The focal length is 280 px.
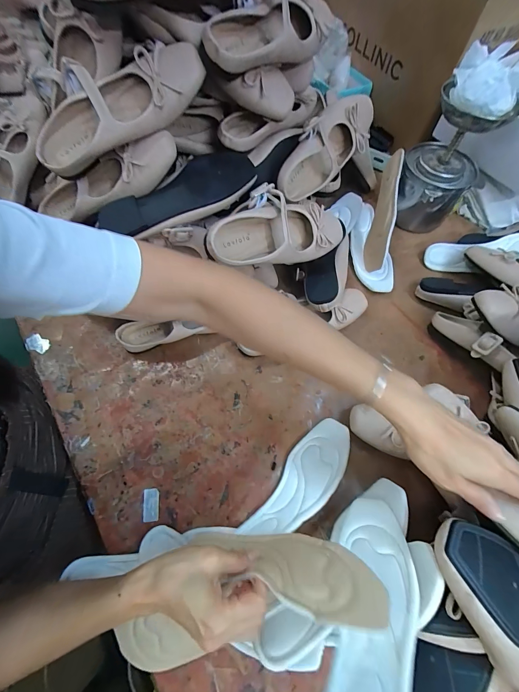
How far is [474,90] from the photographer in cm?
40.2

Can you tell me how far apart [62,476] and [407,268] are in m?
0.734

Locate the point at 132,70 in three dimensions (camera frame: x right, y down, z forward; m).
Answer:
(-0.164, -0.356, 0.366)

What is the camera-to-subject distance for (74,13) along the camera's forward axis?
35.4 cm

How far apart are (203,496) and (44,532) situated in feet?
0.795

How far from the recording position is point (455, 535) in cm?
26.8

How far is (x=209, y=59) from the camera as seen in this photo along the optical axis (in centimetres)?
34.7

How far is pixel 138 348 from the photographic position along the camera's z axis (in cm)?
46.7

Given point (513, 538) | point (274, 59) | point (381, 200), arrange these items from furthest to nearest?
point (381, 200) > point (274, 59) > point (513, 538)

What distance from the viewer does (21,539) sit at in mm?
399

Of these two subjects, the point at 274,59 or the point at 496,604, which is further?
the point at 274,59

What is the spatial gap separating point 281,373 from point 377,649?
324mm

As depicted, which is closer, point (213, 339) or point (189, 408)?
point (189, 408)

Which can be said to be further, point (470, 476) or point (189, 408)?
point (189, 408)

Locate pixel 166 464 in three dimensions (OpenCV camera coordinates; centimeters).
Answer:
(-13.8, 17.5, 41.9)

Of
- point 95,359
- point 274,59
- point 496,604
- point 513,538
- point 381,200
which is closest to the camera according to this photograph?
point 496,604

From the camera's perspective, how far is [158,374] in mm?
481

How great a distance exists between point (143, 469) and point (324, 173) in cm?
60.2

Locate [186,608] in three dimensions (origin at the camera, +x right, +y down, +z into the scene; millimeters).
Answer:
(-66, 238, 257)

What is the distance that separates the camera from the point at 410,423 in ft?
0.820

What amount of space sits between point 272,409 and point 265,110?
450 mm

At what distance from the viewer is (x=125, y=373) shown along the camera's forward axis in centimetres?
47.9

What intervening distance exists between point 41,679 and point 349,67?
1.597m
